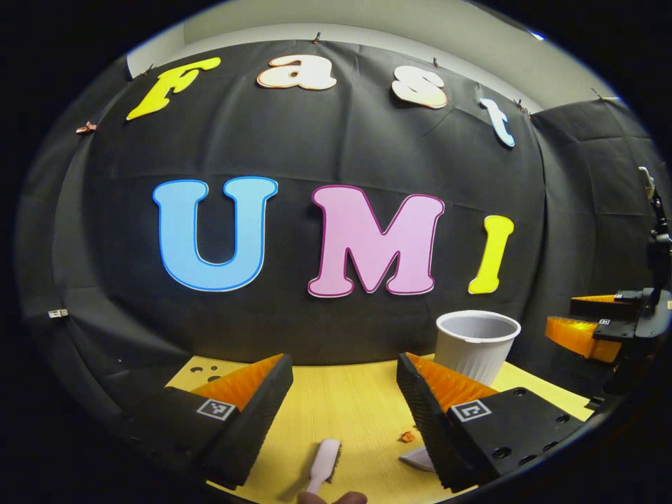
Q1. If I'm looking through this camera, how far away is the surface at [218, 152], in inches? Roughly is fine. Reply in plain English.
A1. From the viewpoint of this photo, the surface at [218, 152] is 17 inches away.

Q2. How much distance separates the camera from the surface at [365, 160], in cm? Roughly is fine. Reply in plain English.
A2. From the viewpoint of this photo, the surface at [365, 160] is 52 centimeters away.

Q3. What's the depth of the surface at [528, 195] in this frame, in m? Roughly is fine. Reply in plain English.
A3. Relative to the camera, the surface at [528, 195] sits at a depth of 0.62 meters.

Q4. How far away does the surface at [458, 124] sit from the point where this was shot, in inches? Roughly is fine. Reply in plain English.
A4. The range from the camera to the surface at [458, 124] is 21 inches.

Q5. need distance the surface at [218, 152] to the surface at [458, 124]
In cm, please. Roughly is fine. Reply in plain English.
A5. As the crow flies, the surface at [218, 152] to the surface at [458, 124] is 71 centimeters.

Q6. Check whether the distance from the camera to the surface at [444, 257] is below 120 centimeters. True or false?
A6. True

